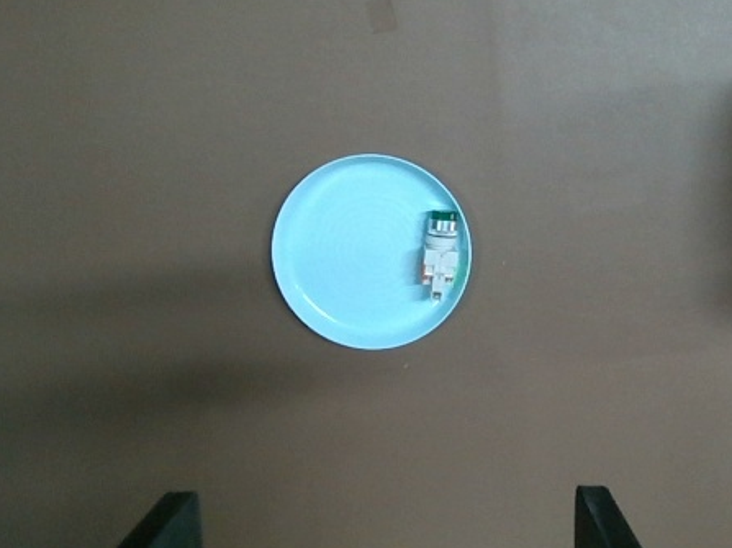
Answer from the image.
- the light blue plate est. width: 18 centimeters.
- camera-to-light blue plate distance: 59 centimeters.
